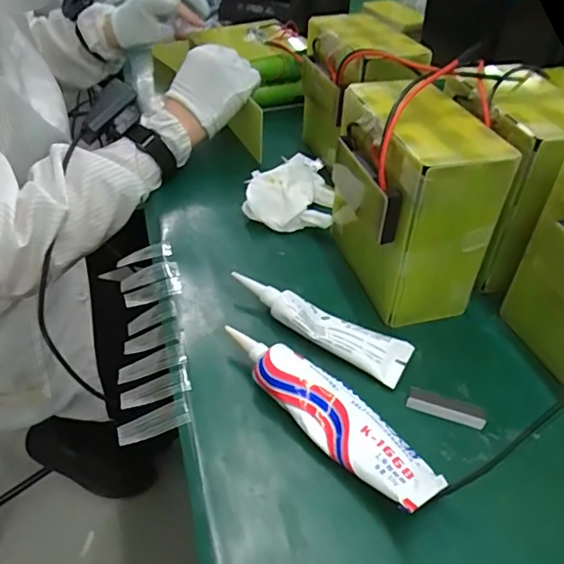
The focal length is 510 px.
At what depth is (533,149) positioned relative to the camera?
36.6 cm

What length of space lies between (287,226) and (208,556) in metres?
0.316

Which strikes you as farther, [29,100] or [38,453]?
[38,453]

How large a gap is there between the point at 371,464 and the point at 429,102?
0.880 feet

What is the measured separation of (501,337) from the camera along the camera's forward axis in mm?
415

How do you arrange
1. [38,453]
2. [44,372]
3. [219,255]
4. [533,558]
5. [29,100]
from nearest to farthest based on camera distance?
[533,558], [219,255], [29,100], [44,372], [38,453]

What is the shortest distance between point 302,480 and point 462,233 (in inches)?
8.03

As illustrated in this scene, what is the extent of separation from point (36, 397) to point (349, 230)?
1.721 ft

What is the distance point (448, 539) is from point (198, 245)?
12.55 inches

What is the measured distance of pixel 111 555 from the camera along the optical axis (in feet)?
3.334

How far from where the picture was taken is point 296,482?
1.040ft

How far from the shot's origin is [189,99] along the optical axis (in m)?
0.583

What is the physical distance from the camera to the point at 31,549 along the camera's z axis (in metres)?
1.009

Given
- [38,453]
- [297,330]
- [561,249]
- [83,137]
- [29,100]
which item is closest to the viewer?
[561,249]

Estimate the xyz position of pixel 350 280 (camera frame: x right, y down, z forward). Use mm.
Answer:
(62, -1, 468)

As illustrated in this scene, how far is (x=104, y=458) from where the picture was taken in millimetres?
1009

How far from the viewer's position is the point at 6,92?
0.607 meters

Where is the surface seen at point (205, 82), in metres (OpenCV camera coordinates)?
(-0.087, -0.226, 0.583)

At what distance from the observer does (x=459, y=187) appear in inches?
13.50

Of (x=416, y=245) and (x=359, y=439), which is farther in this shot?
(x=416, y=245)

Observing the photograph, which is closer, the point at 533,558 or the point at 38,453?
the point at 533,558

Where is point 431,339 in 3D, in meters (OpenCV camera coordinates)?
(0.119, 0.045, 0.409)

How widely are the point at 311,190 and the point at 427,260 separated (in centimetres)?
19.6
